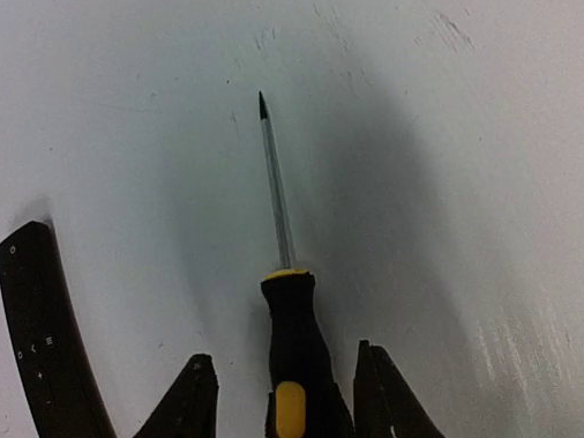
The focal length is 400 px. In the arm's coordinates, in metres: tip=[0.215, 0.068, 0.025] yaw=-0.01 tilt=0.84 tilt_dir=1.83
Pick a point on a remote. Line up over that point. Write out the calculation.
Remote: pixel (69, 416)
Spot straight below the gripper: (286, 368)
Gap right in the image ≈ -0.101 m
Gap up in the image ≈ -0.035 m
Image right, in the arm's axes = (cos(yaw), sin(yaw)) = (cos(-0.01), sin(-0.01)) = (1.000, -0.010)
Image up, in the arm's axes = (-sin(yaw), cos(yaw)) = (0.010, 1.000)
Move = gap right * image right + gap up * image up = -0.101 * (1.000, -0.010) + (-0.035) * (0.010, 1.000) = (-0.101, -0.034) m
Goal = tip + move = (0.215, 0.068) + (-0.101, -0.034) = (0.114, 0.034) m
Length of the move = sqrt((-0.101)^2 + (-0.034)^2) = 0.107 m
Lined up before moving (within 0.02 m)? 0.107 >= 0.02, so no
